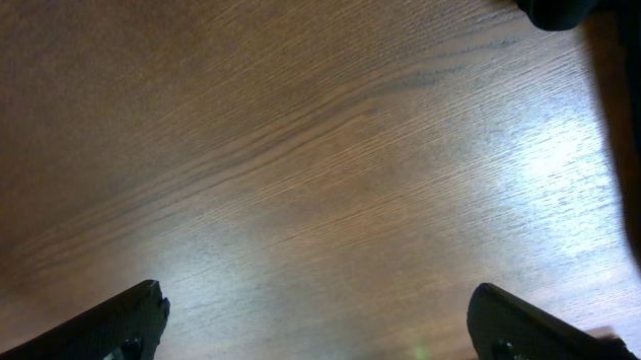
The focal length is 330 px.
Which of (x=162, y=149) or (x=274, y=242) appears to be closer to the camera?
(x=162, y=149)

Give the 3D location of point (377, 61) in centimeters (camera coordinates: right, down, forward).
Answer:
(3.8, -8.0, 22.1)

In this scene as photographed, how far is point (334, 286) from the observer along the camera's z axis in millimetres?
319

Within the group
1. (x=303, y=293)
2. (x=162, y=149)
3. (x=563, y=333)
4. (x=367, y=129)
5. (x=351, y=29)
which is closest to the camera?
(x=563, y=333)

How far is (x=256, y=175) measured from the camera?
0.268 m

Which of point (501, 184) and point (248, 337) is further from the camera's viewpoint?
point (248, 337)

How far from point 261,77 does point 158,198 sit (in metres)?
0.144

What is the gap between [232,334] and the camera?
14.40 inches

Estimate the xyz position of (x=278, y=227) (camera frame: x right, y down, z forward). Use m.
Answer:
(-0.037, 0.042, 0.291)

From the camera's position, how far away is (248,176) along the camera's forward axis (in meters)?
0.269

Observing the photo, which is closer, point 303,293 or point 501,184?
point 501,184

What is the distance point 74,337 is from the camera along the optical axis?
2.40 inches

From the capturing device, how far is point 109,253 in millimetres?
322

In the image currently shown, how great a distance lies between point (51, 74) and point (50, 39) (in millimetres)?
26

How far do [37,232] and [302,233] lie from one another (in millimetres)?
264

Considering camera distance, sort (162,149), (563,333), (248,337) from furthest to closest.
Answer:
(248,337), (162,149), (563,333)

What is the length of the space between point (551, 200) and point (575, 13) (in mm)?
140

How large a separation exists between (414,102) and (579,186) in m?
0.146

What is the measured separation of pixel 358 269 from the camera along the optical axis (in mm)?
307

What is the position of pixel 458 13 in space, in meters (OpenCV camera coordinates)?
(0.086, -0.104, 0.204)

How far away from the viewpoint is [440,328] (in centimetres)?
33.6

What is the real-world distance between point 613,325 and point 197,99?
1.406 feet

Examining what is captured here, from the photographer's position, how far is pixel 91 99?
248 mm
